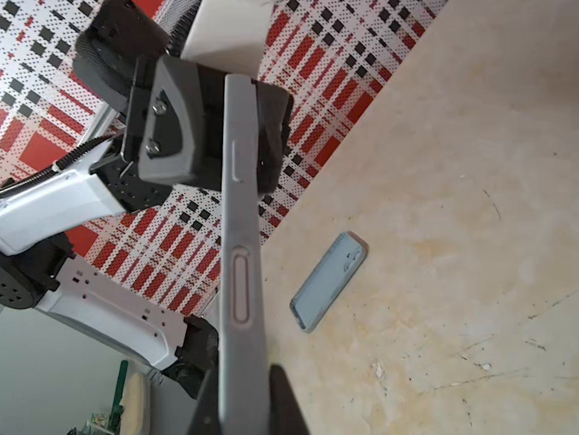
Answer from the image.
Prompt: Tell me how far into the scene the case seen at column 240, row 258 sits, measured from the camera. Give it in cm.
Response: 10.1 centimeters.

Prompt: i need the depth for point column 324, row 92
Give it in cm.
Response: 81.4 centimeters.

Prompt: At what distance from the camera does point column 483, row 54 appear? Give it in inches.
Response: 23.3 inches.

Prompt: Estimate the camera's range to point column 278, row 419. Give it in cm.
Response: 8.0 centimeters.

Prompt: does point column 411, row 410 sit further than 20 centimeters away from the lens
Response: Yes.

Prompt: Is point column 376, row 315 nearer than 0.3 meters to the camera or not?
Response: No.

